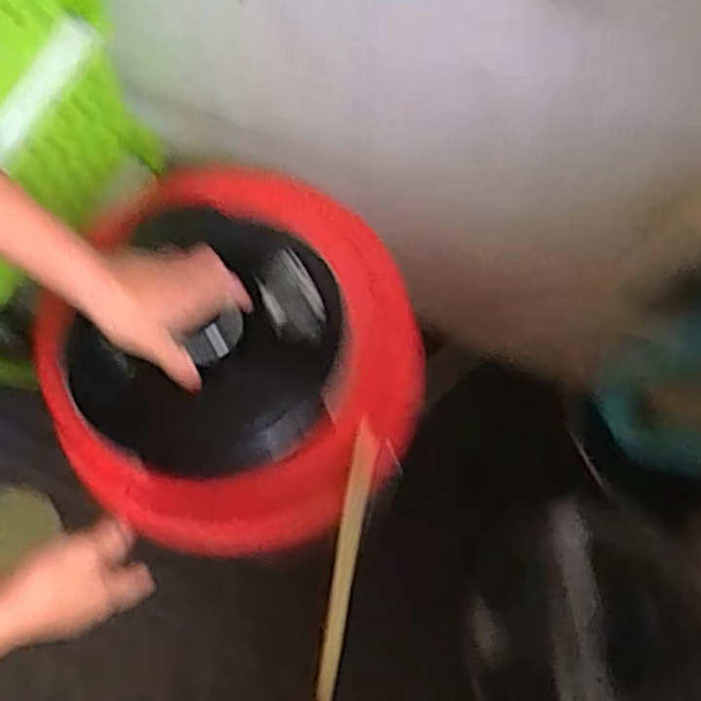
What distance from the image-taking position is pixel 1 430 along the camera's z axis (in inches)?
41.38

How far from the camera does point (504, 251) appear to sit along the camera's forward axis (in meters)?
0.89

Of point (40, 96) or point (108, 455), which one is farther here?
point (40, 96)

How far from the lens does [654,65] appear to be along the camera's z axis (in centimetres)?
60.8

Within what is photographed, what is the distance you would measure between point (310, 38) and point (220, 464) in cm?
42.5

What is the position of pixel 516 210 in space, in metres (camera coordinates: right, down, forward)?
(0.184, -0.155, 0.829)

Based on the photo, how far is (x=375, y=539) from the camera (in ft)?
3.25

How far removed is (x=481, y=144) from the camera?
30.49 inches

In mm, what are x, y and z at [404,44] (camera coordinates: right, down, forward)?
(51, -291, 709)

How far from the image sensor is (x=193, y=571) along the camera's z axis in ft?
3.16

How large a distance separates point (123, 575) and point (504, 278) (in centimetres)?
57.1

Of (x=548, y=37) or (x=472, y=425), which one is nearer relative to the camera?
(x=548, y=37)

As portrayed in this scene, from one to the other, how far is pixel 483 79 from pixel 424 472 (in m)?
0.49

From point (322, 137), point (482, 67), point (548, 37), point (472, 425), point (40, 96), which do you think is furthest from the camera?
point (472, 425)

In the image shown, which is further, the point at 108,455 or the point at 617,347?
the point at 617,347

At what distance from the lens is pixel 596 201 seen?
0.76 meters

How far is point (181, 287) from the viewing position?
0.62m

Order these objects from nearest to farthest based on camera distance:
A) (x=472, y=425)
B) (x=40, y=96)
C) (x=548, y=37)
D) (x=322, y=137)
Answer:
(x=548, y=37), (x=40, y=96), (x=322, y=137), (x=472, y=425)

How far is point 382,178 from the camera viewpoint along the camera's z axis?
886mm

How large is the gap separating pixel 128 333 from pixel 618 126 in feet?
1.51

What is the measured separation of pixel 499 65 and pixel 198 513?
49.4cm

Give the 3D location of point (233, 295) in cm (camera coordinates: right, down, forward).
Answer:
(-10.1, -4.7, 64.4)

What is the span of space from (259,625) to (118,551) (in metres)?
0.46
